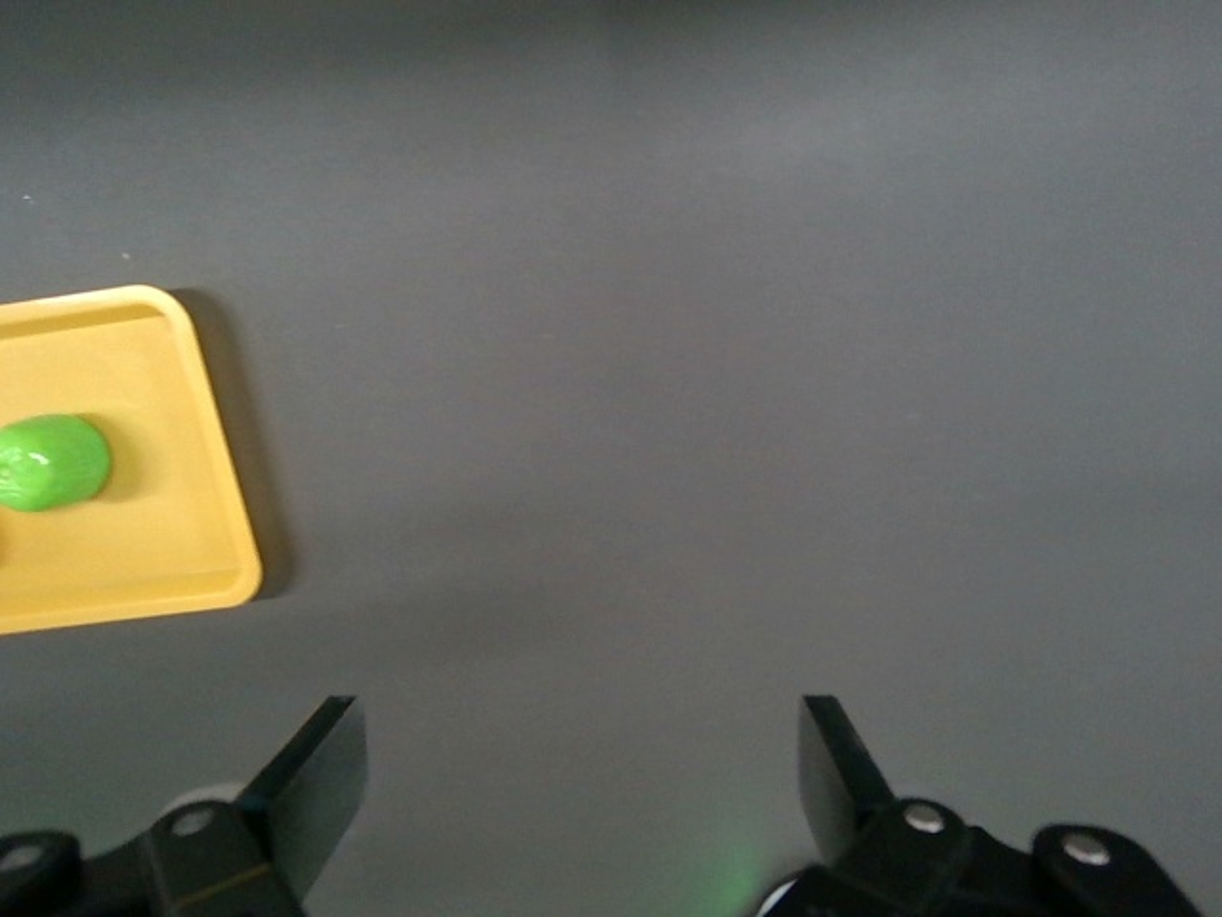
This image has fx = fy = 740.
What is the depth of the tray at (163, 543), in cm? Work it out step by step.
Physical span ≈ 26.5 cm
Edge pixels: (94, 292), (132, 617)
Apparent span = √((132 - 94)² + (617 - 292)²) = 327 px
Distance from the camera = focal length · physical span / apparent span = 740 · 26.5 / 327 = 60.0 cm
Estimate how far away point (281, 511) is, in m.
0.617
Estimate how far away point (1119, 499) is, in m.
0.590
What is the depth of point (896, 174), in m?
0.533
